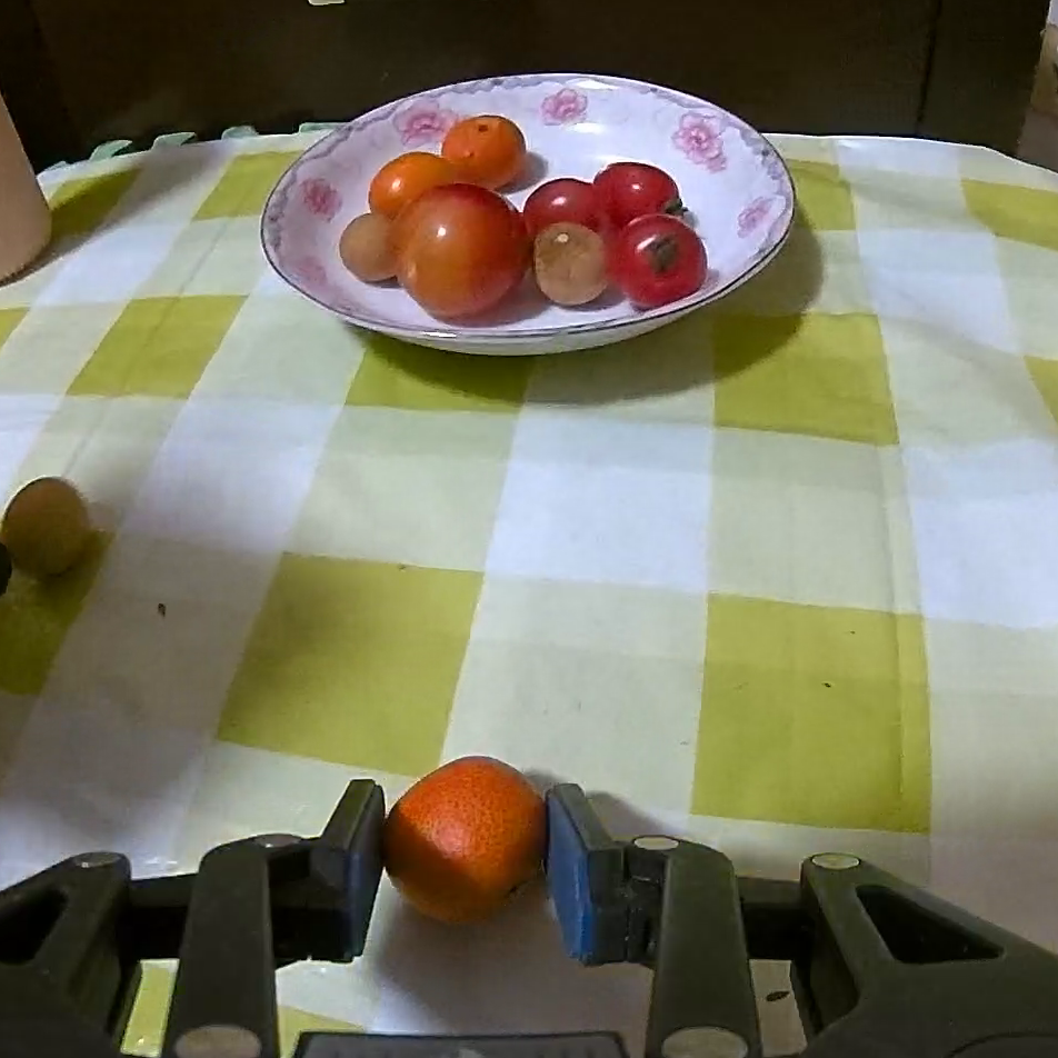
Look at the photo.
Which object is smaller, the orange at (467, 835) or the large tomato at (461, 242), in terms of real physical size? -> the orange
Is the white flowered plate at (578, 122) closer to the camera or farther from it than the orange at (467, 835)? -> farther
Say whether the white flowered plate at (578, 122) appears up or down from the orange at (467, 835) in the image. -> up
If the robot picked up the orange at (467, 835) and carried it over to the large tomato at (461, 242), would it move up or down in the image? -> up
The large tomato at (461, 242) stays put; to reach it, must the orange at (467, 835) move farther from the camera or closer to it? -> farther
